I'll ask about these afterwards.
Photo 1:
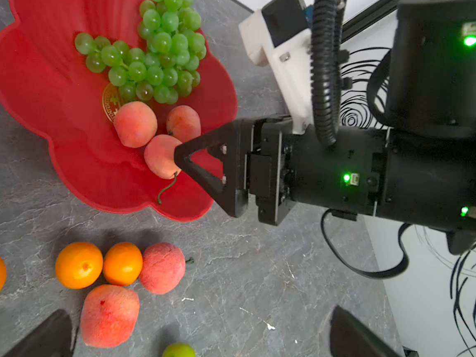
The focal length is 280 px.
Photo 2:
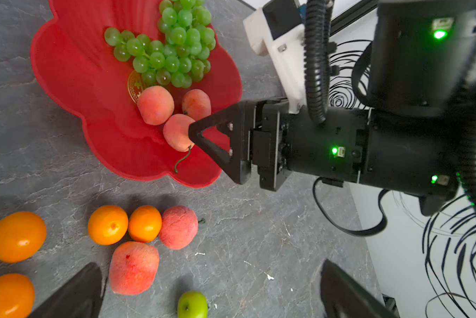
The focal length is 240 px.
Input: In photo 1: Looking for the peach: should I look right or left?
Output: Left
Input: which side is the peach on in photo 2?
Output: Left
